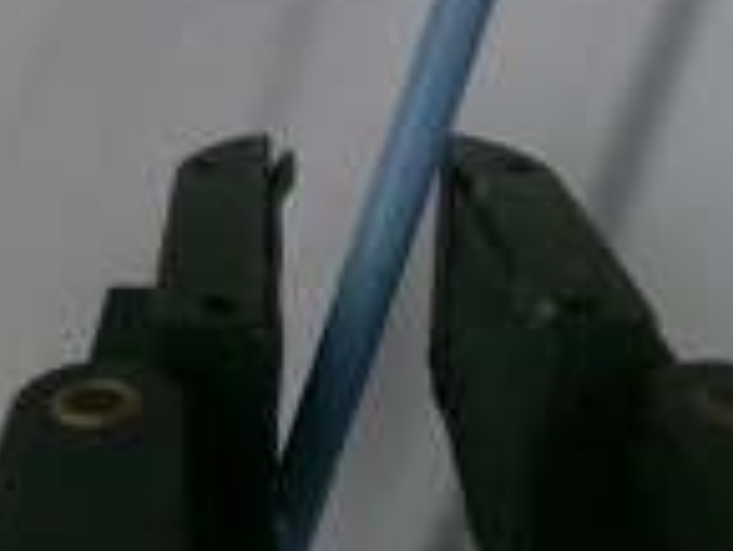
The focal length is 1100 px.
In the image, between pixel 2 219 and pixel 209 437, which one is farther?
pixel 2 219

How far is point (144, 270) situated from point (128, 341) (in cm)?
5.3

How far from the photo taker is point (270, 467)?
0.257ft

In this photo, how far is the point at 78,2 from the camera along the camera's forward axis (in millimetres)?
143

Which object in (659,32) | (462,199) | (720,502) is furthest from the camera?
(659,32)

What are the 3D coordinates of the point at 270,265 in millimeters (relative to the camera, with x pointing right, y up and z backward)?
(-8, 1, -84)

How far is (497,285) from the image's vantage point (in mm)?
83

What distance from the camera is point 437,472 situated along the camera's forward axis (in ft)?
0.404

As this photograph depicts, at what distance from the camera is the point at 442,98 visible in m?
0.091

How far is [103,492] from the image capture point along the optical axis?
61 millimetres

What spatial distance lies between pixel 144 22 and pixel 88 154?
19mm

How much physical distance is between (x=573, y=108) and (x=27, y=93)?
71 millimetres

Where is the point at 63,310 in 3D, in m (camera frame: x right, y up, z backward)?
(-0.039, -0.004, -0.136)

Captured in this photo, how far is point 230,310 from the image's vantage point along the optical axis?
0.076 meters

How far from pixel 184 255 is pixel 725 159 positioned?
0.216 feet

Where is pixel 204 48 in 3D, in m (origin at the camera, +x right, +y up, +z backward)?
(-0.021, 0.029, -0.137)

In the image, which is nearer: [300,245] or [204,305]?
[204,305]

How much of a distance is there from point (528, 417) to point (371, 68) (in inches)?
2.58

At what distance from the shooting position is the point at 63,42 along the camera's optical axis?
14.2cm

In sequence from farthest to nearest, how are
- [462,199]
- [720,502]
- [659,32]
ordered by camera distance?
[659,32] > [462,199] > [720,502]

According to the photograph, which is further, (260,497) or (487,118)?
(487,118)

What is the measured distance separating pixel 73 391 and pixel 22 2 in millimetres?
92

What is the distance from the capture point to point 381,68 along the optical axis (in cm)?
13.1
